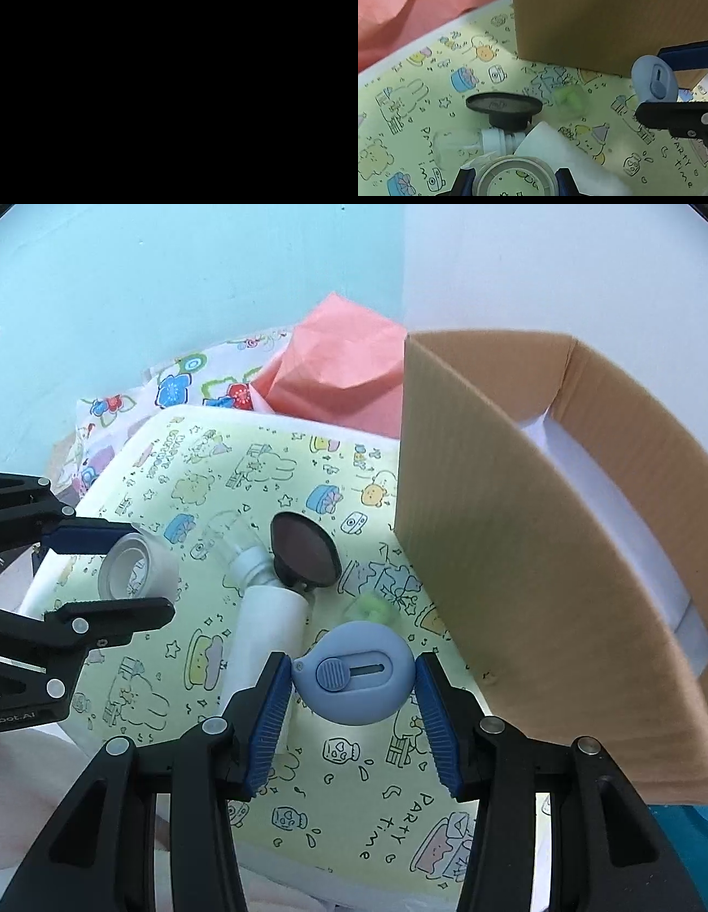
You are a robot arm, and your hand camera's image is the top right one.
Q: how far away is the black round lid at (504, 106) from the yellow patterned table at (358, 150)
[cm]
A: 16.8
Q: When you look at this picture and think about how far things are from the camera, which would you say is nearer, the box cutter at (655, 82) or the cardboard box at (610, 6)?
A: box cutter
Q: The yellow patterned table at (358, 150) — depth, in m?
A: 0.228
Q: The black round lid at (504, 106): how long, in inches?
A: 2.4
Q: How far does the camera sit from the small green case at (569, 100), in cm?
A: 24.0
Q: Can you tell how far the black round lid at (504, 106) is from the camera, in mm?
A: 217
